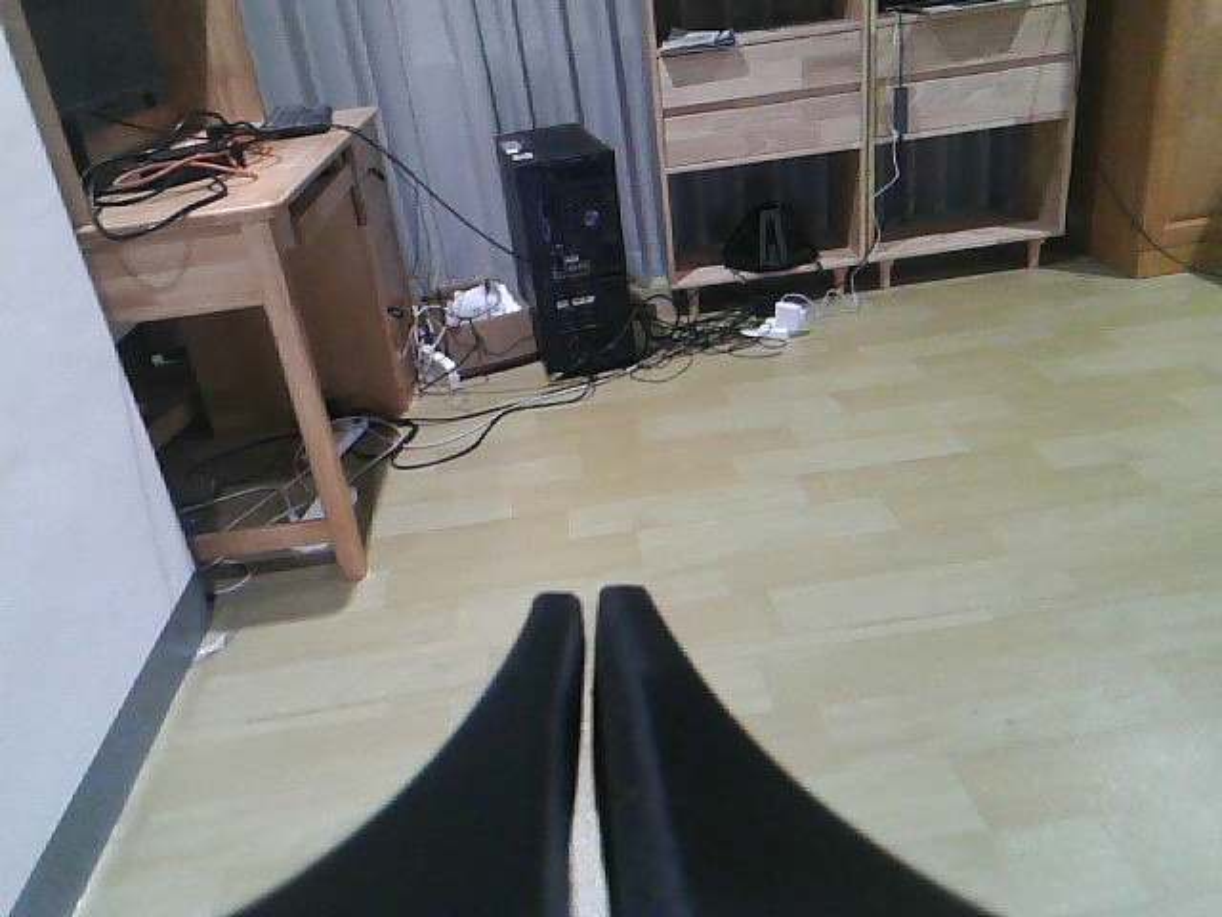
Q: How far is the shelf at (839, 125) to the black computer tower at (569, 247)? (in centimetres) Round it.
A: 86 cm
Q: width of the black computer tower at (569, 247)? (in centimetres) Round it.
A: 27 cm
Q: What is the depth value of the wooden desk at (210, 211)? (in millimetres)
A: 1543 mm
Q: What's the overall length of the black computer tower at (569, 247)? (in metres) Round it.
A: 0.70 m
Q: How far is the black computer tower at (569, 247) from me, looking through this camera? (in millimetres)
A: 2430 mm
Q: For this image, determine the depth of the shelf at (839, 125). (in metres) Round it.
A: 2.64 m
